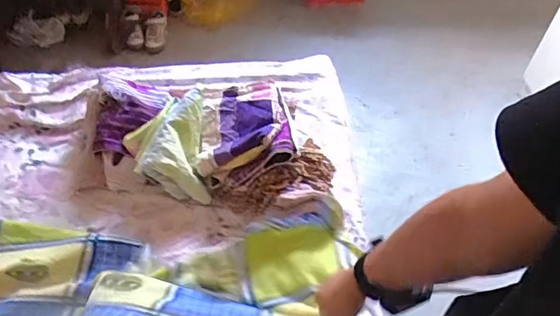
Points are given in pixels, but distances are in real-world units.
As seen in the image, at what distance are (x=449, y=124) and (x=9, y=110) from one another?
125.9cm

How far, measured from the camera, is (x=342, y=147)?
111.9cm

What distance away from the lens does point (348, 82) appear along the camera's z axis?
1.623 m

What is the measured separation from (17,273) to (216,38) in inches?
48.46

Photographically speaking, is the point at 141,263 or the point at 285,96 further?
the point at 285,96

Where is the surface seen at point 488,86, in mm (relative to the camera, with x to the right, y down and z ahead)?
(685, -235, 1581)

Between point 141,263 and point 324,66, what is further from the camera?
point 324,66

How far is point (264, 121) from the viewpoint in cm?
103.3

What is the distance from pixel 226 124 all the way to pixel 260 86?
119 mm

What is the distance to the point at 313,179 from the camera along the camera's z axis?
1.016 meters

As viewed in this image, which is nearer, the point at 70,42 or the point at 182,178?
the point at 182,178

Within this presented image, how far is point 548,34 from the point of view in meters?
1.623

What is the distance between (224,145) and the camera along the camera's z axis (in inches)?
40.82

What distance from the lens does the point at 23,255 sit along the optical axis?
95.6 cm

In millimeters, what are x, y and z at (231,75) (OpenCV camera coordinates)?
(-124, -210, 1235)

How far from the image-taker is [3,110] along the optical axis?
1.162m

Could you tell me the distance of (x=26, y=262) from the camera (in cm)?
95.0

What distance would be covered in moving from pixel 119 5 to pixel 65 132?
2.669ft

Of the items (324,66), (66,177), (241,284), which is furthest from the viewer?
(324,66)

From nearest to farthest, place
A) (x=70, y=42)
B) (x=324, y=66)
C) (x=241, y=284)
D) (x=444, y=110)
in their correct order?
(x=241, y=284) → (x=324, y=66) → (x=444, y=110) → (x=70, y=42)

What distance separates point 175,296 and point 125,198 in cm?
29.5

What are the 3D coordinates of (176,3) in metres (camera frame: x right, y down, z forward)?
(-0.397, -0.588, 1.840)

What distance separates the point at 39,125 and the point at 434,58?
3.931 feet
